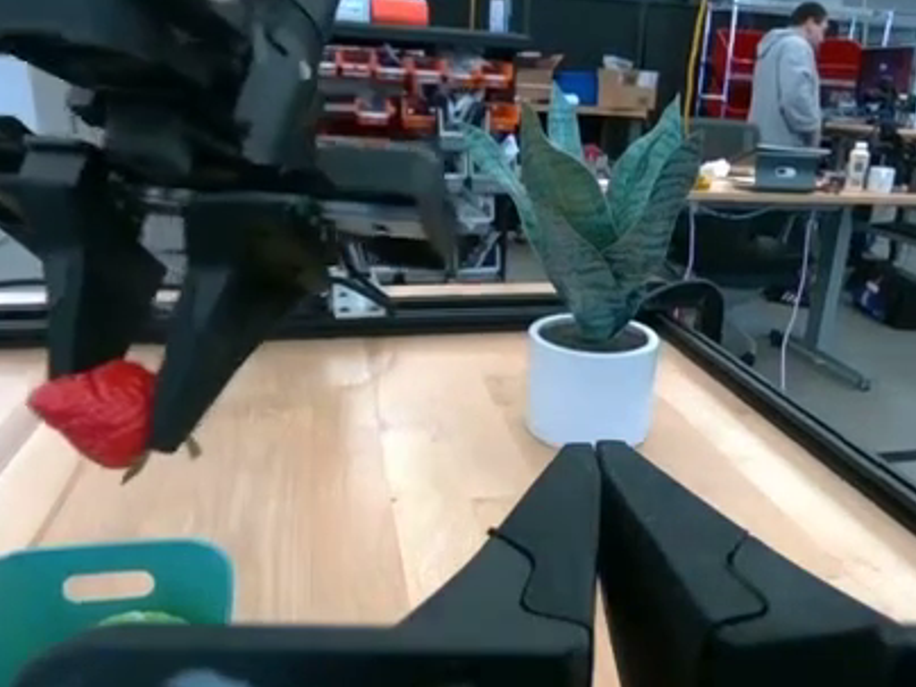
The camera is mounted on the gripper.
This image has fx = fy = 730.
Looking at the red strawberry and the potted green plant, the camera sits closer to the red strawberry.
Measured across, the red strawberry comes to 2.9 cm.
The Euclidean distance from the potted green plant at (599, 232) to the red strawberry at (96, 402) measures 31.7 cm.
